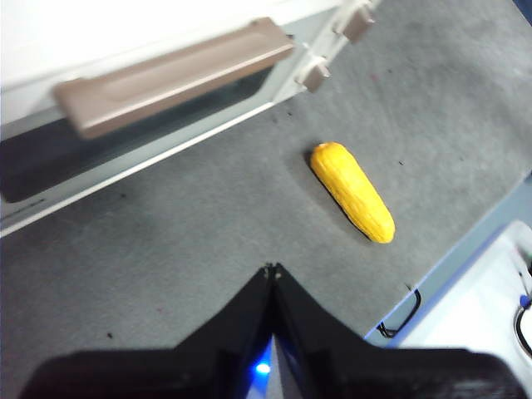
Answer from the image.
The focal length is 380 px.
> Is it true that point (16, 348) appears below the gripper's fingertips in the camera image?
yes
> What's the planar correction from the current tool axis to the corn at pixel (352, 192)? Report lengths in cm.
8.7 to the right, 6.7 down
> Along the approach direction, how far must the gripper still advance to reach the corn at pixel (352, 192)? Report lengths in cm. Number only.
28.8
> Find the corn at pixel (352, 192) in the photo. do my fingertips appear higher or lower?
lower
